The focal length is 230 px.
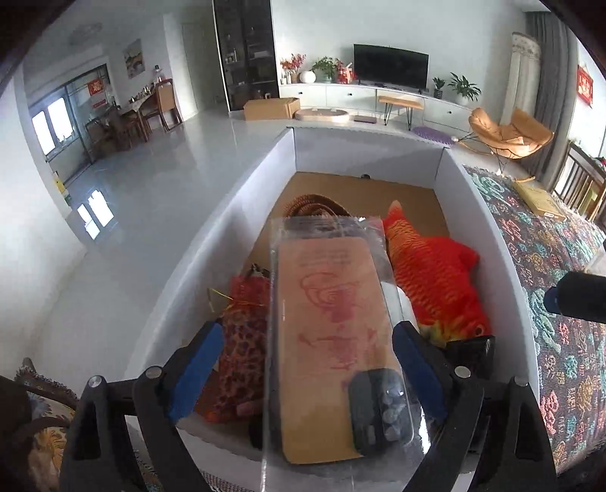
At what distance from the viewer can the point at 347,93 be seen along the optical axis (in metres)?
2.171

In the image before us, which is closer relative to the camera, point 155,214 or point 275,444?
point 275,444

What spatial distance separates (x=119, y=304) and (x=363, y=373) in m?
1.502

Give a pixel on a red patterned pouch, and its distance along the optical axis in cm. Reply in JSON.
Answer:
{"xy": [246, 321], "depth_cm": 17.9}

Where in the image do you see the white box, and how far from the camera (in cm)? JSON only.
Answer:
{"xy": [227, 227], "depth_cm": 24.7}

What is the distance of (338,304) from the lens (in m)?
0.149

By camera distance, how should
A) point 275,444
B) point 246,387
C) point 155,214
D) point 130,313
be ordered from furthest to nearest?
point 155,214 → point 130,313 → point 246,387 → point 275,444

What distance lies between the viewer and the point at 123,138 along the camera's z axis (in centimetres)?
254.2

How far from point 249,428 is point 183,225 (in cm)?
152.8

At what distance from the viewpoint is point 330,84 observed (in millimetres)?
2142

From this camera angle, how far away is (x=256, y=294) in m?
0.194

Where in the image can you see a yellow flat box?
(538, 200)

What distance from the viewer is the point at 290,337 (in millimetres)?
138

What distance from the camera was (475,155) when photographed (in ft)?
5.578

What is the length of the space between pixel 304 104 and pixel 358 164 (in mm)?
2673

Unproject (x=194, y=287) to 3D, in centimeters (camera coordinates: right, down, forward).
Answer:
(-10.5, 2.5, 19.8)

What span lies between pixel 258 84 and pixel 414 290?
327.5 centimetres

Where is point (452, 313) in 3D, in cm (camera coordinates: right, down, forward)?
(14.6, 5.4, 19.8)

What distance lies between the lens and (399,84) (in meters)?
1.986

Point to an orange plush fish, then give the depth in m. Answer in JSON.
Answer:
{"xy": [428, 272], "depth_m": 0.227}

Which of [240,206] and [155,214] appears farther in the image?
[155,214]

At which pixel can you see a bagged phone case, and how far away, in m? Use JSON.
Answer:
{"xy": [333, 340], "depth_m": 0.135}
